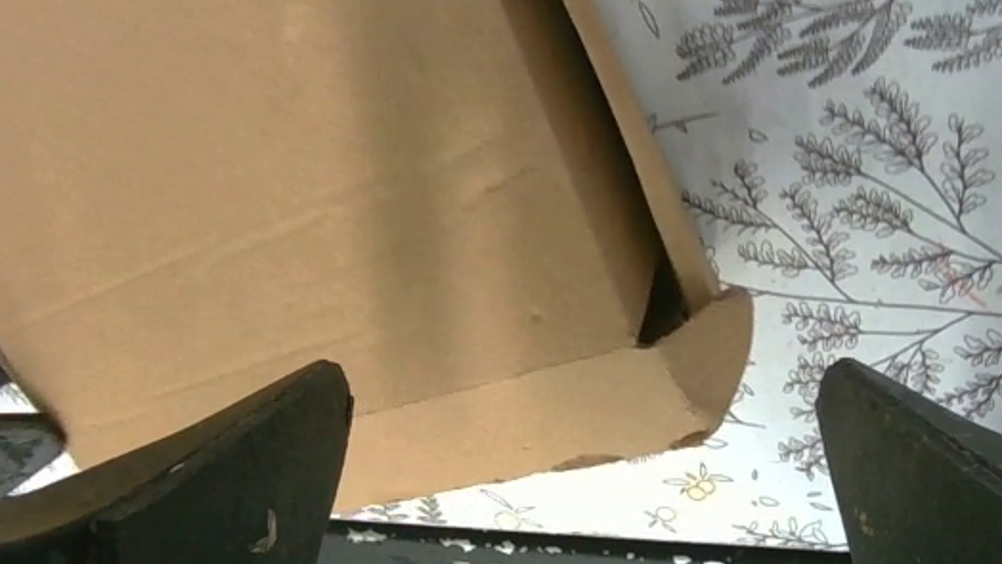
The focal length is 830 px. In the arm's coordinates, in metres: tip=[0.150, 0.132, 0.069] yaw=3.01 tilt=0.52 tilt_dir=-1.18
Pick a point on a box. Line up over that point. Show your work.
Box: at (249, 144)
Going straight down, the gripper lands at: (619, 312)
Error right in the picture ~ -0.087 m
Error up in the picture ~ 0.029 m
Picture right, in the arm's axes = (cos(yaw), sin(yaw)) = (cos(3.01), sin(3.01)) = (-0.991, 0.131)
Picture up, in the arm's axes = (-sin(yaw), cos(yaw)) = (-0.131, -0.991)
Move = error right * picture right + error up * picture up = -0.087 * (-0.991, 0.131) + 0.029 * (-0.131, -0.991) = (0.082, -0.040) m
Target = tip + move = (0.150, 0.132) + (0.082, -0.040) = (0.232, 0.092) m
Length of the move = sqrt(0.082**2 + (-0.040)**2) = 0.091 m
Lined up before the move (within 0.02 m)? 0.091 >= 0.02, so no
